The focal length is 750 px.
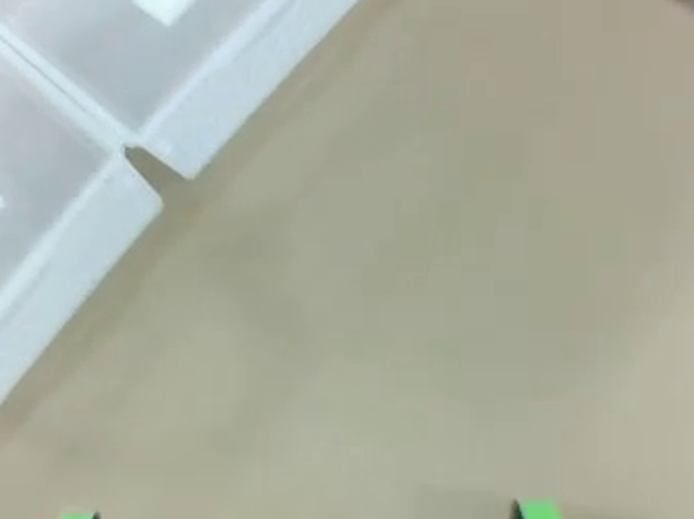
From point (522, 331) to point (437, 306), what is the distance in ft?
0.16

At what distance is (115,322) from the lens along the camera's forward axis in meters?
0.45

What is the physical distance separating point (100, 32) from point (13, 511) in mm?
352

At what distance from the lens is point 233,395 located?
0.42m

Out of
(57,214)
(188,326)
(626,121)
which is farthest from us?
(57,214)

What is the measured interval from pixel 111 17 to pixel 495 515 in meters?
0.44

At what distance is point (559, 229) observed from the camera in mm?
399

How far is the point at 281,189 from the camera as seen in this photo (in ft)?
1.48

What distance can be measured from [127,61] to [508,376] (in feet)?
1.13

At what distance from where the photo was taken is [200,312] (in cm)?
43.9

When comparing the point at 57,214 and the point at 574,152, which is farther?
the point at 57,214

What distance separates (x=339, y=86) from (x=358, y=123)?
31mm

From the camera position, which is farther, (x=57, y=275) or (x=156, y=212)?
(x=156, y=212)

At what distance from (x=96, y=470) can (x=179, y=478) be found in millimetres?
57

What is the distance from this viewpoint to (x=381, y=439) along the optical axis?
15.26 inches

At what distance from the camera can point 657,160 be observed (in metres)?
0.40

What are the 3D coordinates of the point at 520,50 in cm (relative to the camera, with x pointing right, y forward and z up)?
(10.6, 44.0, 12.7)

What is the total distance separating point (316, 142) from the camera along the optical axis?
0.46 metres

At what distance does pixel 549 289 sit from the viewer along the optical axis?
390mm

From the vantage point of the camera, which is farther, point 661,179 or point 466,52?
point 466,52

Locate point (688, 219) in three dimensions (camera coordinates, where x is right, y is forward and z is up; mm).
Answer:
(186, 382, 24)

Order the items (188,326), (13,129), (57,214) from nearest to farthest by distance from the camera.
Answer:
(188,326) → (57,214) → (13,129)

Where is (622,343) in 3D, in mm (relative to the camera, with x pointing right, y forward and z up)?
(142, 371, -42)
